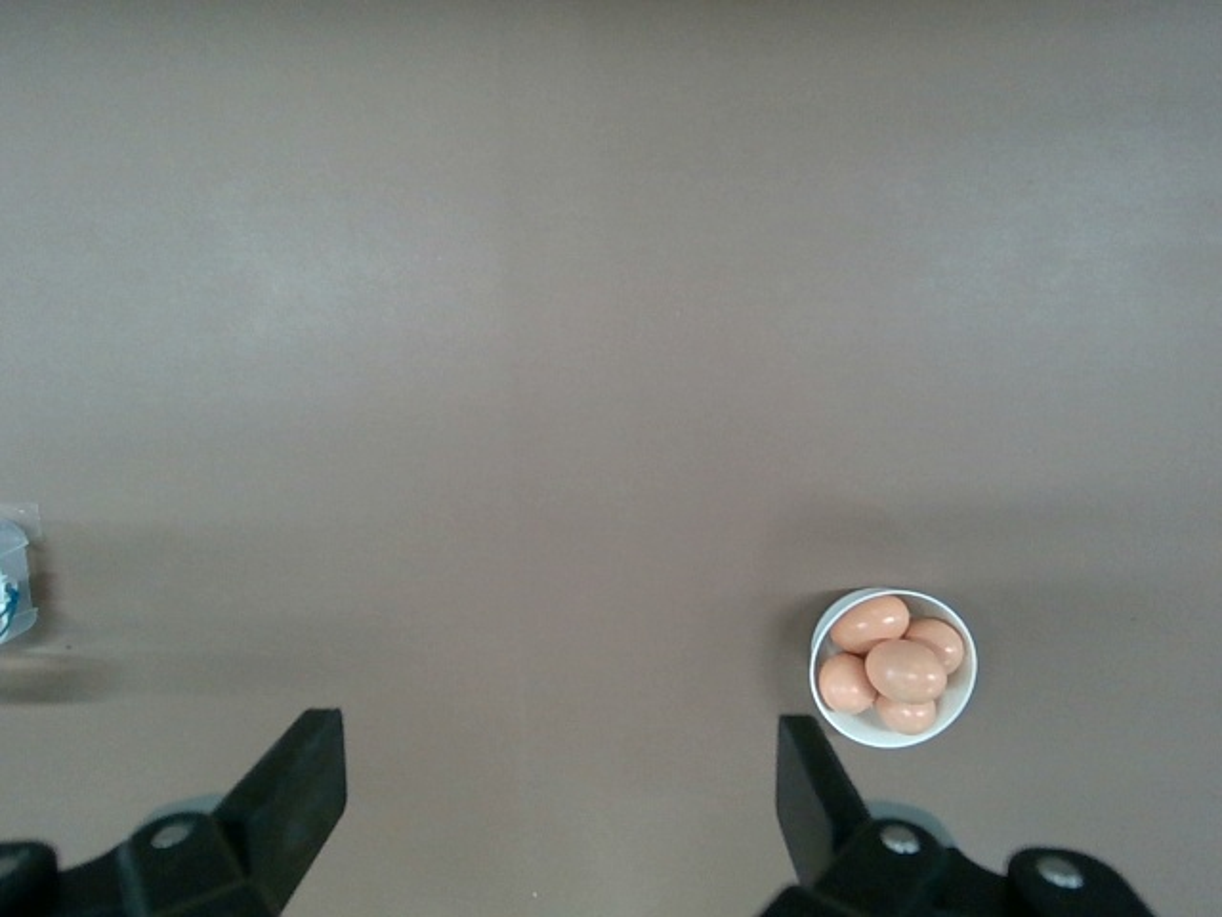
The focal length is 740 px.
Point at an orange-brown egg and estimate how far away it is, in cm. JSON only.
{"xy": [846, 688], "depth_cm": 52.7}
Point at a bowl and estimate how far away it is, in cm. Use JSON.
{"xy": [863, 726], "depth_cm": 54.1}
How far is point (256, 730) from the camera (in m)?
0.595
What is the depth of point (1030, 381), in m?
0.543
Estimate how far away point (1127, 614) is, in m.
0.565
